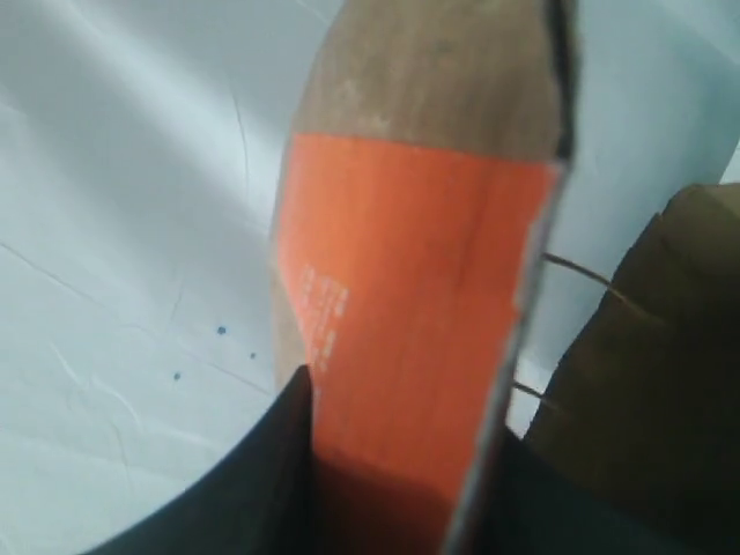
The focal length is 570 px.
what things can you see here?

a brown and orange item, dark gripper fingers, a pale surface, a brown papery thing with thin cords

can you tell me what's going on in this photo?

a blurry brown and orange item is up close to the camera between dark gripper fingers, with a pale, marked surface behind it and a brown papery thing off to the right.

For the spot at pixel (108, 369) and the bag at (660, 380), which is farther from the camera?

The spot at pixel (108, 369)

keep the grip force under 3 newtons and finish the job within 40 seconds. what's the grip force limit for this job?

3 newtons

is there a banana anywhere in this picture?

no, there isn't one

